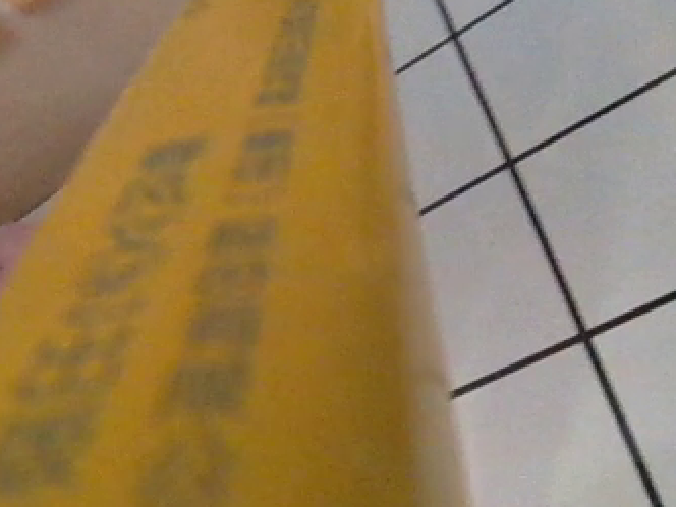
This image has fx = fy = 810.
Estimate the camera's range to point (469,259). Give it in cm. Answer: 38.0
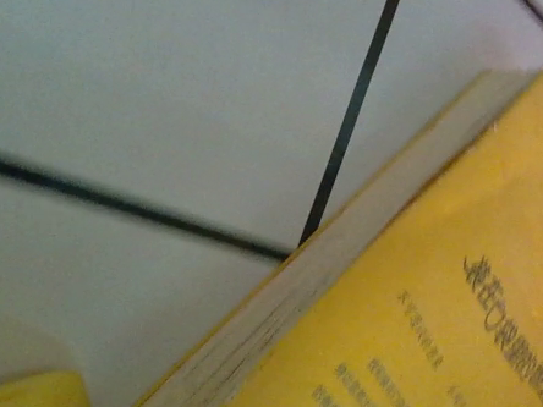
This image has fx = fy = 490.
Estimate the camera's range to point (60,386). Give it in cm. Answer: 8.8
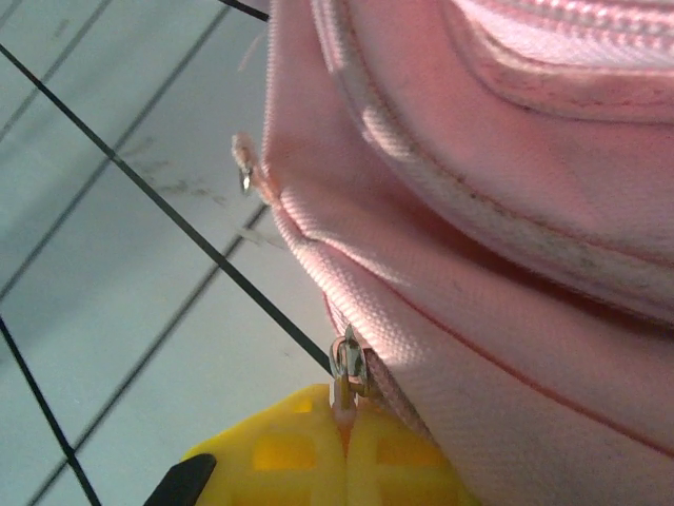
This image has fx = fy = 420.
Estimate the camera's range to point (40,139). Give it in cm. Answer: 24.2
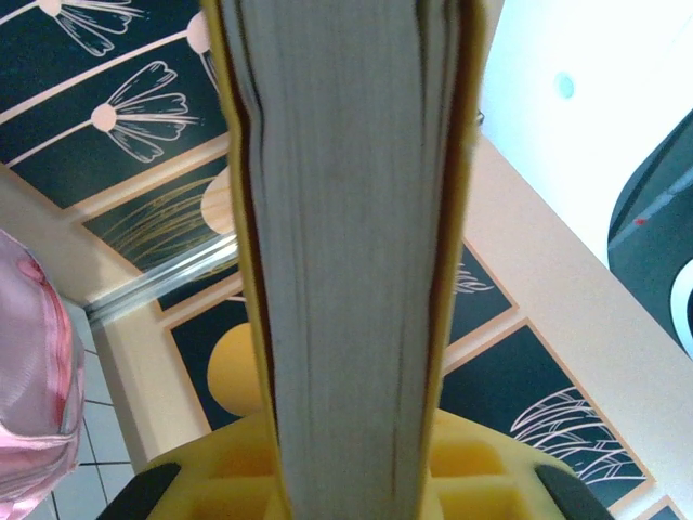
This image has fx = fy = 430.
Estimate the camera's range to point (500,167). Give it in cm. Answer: 95.4
